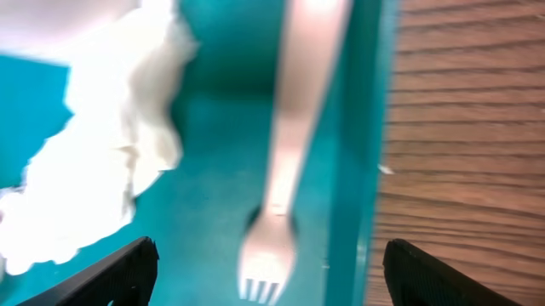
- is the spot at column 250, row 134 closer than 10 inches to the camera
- yes
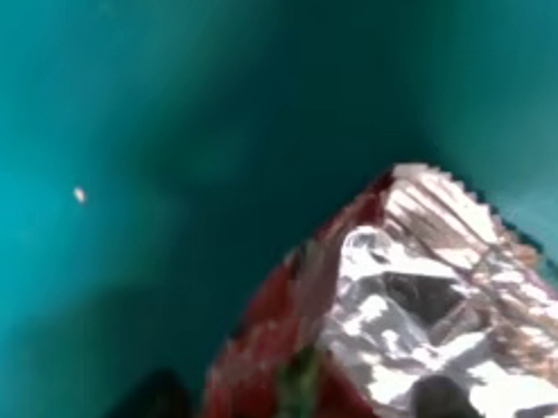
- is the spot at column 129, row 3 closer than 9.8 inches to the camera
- yes
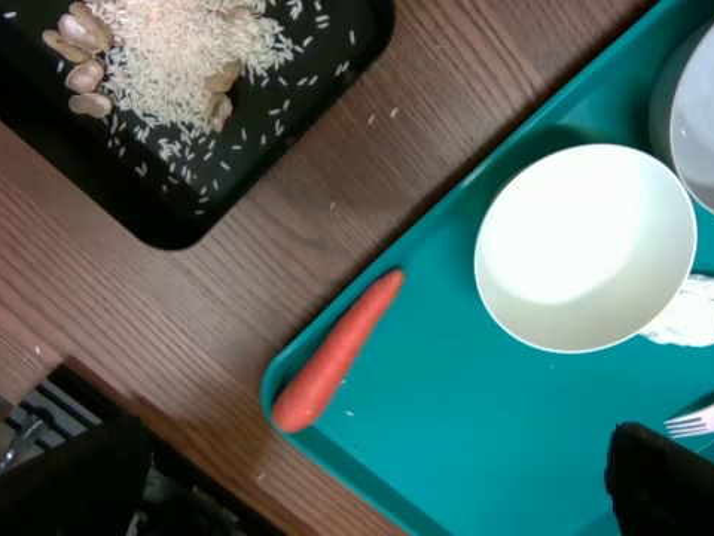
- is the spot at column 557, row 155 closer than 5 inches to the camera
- no
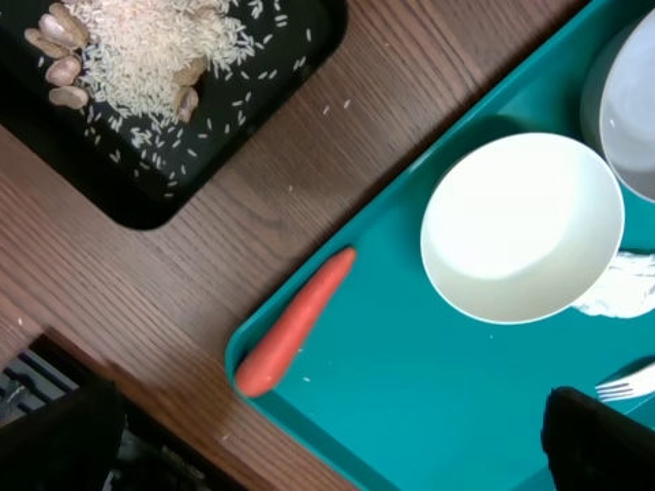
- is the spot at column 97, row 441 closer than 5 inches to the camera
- yes
